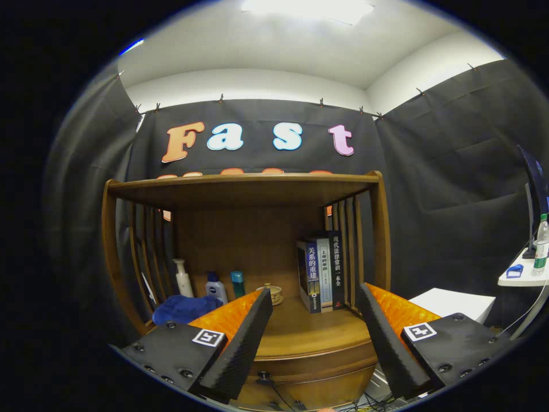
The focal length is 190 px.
> How much further from the camera does point (x=446, y=277) appear to be than point (x=188, y=258)? Give it in inches. Round it.
4
> Looking at this photo, what's the depth of point (x=358, y=134)? Give it in inches. Round it.
48
> Tell me if point (x=354, y=256) is beyond 10 inches from the camera. (Y/N)
Y
> How far is point (x=446, y=277) from point (x=358, y=134)? Give it in inches. Round it.
52
> In this picture, how far from the camera is point (x=247, y=265)? Give it in inches. Round it.
24
> What is the true 3D distance from point (x=357, y=124) to point (x=393, y=92)? Give it in inches. Round it.
30
> How far does point (x=188, y=258) sit from point (x=247, y=265)? Give it in inches. Round it.
9
> does point (x=393, y=92) sit further than 30 inches away from the lens
(Y/N)
Y
